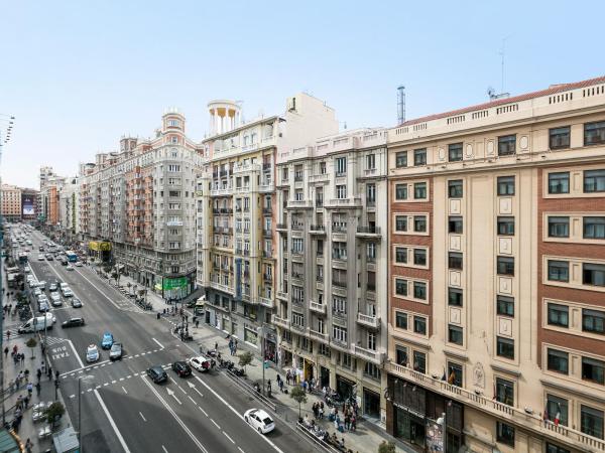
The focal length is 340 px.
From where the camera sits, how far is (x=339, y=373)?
4106 centimetres

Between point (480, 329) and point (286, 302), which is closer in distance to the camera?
point (480, 329)

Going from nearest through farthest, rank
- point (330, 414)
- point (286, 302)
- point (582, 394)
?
1. point (582, 394)
2. point (330, 414)
3. point (286, 302)

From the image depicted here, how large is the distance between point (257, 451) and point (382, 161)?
101 feet

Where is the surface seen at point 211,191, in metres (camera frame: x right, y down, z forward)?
(-17.26, -6.58, 64.88)

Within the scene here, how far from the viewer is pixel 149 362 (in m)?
50.4

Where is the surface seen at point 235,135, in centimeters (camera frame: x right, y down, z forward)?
(-1177, -1602, 6019)

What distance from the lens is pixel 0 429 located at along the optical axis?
2825 centimetres

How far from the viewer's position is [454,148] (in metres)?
31.3

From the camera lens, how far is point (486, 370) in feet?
94.7

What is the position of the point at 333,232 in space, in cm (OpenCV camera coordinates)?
(361, 65, 4028)

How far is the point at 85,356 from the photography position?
170 ft

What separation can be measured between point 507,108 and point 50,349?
68.4 metres

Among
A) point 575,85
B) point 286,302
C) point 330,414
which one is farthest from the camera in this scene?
point 286,302

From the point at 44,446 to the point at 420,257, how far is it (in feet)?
131

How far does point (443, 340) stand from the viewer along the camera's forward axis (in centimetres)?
3169

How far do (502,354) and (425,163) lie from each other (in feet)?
59.3

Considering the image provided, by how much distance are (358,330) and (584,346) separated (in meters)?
19.8

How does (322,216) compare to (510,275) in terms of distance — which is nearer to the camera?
(510,275)

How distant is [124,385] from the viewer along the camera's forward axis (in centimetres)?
4359

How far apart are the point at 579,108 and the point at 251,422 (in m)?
39.6

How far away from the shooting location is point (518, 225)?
27.4 meters

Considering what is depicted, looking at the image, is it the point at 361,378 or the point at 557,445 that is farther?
the point at 361,378
